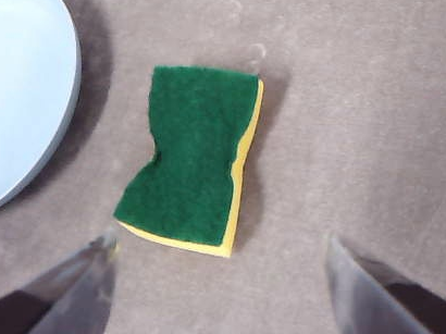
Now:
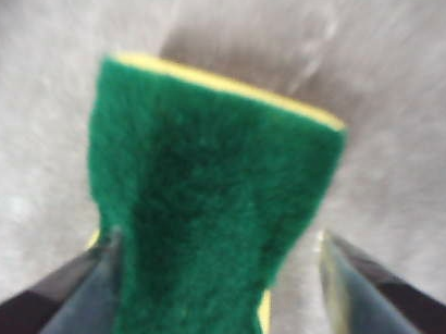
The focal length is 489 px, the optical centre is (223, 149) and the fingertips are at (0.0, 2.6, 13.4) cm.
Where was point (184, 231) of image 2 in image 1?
[189, 127]
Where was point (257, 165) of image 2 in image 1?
[220, 96]
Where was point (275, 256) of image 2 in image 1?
[234, 138]
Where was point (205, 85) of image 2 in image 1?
[196, 67]
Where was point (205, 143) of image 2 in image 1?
[197, 89]
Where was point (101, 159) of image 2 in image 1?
[154, 110]
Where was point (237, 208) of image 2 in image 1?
[213, 116]
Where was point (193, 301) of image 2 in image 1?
[195, 158]
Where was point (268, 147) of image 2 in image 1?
[224, 87]
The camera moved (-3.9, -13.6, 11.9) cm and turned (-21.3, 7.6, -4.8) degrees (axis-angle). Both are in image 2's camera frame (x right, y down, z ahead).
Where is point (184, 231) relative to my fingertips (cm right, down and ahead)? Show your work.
Same point in image 1: (189, 127)
Lens distortion: small
Corrected for the turn = (189, 127) rotated by (21.3, -7.6, 4.8) degrees = (126, -76)
Disparity in y = -76 − 231 = -307 px
Pixels from centre = -76 − 149 = -225 px
Depth = (focal length × move down − pixels from centre × move ahead) ÷ disparity = (489 × (-13.6) − (-225) × 11.9) ÷ (-307) = (-6650.4 − (-2677.5)) ÷ (-307) = -3972.9 ÷ (-307) = 12.9 cm
Right of the camera = (x − centre x) × depth ÷ focal length = (184 − 223) × 12.9 ÷ 489 = -1.0 cm
Down from the camera = (y − centre y) × depth ÷ focal length = (231 − 149) × 12.9 ÷ 489 = 2.2 cm
Offset = (right, down, depth) − fingertips = (-1.0, 2.2, 12.9) − (0.0, 2.6, 13.4) = (-1.0, -0.4, -0.5) cm
Between the fingers? yes
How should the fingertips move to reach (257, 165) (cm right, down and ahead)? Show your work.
Same point in image 1: (220, 96)
Lens distortion: small
Corrected for the turn = (220, 96) rotated by (21.3, -7.6, 4.8) degrees = (163, -110)
Disparity in y = -110 − 165 = -275 px
Pixels from centre = -110 − 149 = -259 px
Depth = (focal length × move down − pixels from centre × move ahead) ÷ disparity = (489 × (-13.6) − (-259) × 11.9) ÷ (-275) = (-6650.4 − (-3082.1)) ÷ (-275) = -3568.3 ÷ (-275) = 13.0 cm
Right of the camera = (x − centre x) × depth ÷ focal length = (257 − 223) × 13.0 ÷ 489 = 0.9 cm
Down from the camera = (y − centre y) × depth ÷ focal length = (165 − 149) × 13.0 ÷ 489 = 0.4 cm
Offset = (right, down, depth) − fingertips = (0.9, 0.4, 13.0) − (0.0, 2.6, 13.4) = (0.9, -2.2, -0.4) cm
Between the fingers? no
